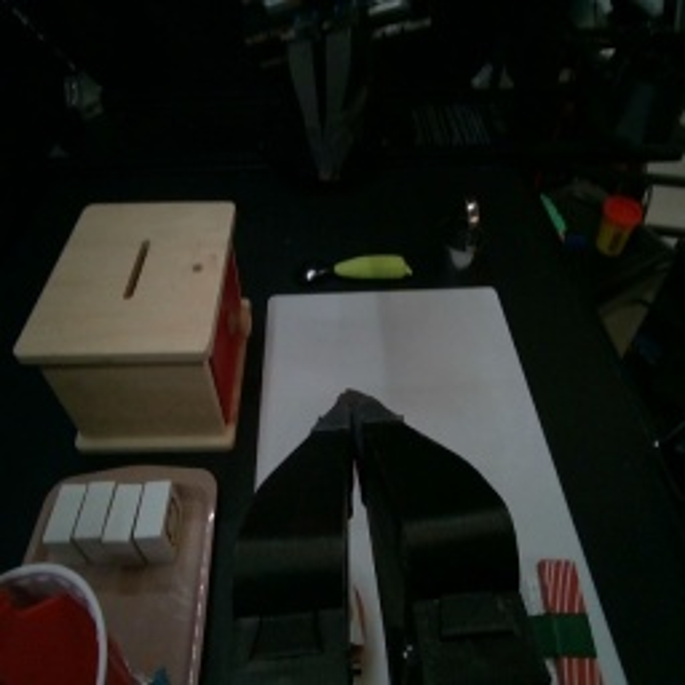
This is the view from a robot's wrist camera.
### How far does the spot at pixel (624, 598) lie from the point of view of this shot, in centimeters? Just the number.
33.2

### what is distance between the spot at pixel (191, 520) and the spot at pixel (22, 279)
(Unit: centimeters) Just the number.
35.9

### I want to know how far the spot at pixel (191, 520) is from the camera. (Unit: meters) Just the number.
0.354

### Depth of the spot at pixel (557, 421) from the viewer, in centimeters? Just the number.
41.5

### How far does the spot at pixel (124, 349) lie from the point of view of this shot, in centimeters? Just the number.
31.4

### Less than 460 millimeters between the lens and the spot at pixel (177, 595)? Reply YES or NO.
YES

